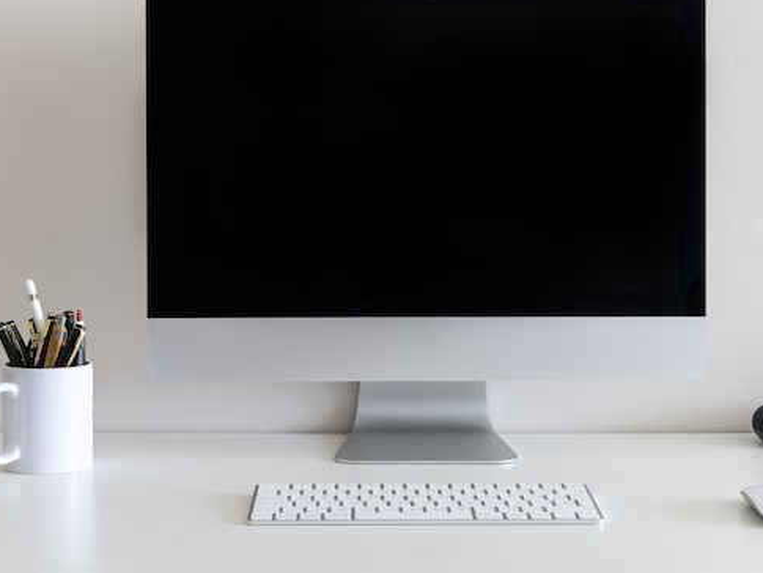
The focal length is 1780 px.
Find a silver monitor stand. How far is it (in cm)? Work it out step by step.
Pixel: (423, 424)
Edge pixels: (353, 422), (491, 427)
Apparent span = √((491 − 353)² + (427 − 422)²) = 138 px
Physical span ≈ 13.4 cm
Depth = focal length × physical span ÷ apparent span = 1780 × 13.4 ÷ 138 = 172.8 cm
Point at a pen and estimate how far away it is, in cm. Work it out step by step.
Pixel: (36, 317)
Edge pixels: (30, 279), (36, 359)
Apparent span = √((36 − 30)² + (359 − 279)²) = 80 px
Physical span ≈ 7.4 cm
Depth = focal length × physical span ÷ apparent span = 1780 × 7.4 ÷ 80 = 164.7 cm
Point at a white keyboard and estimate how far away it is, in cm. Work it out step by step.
Pixel: (423, 502)
Edge pixels: (250, 506), (597, 506)
Apparent span = 597 − 250 = 347 px
Physical span ≈ 28.4 cm
Depth = focal length × physical span ÷ apparent span = 1780 × 28.4 ÷ 347 = 145.7 cm
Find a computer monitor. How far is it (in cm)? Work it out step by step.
Pixel: (425, 192)
Edge pixels: (151, 192), (704, 192)
Apparent span = 704 − 151 = 553 px
Physical span ≈ 50.3 cm
Depth = focal length × physical span ÷ apparent span = 1780 × 50.3 ÷ 553 = 161.9 cm
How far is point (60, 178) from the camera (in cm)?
178.0
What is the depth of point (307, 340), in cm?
164.6
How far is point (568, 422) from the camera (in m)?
1.794
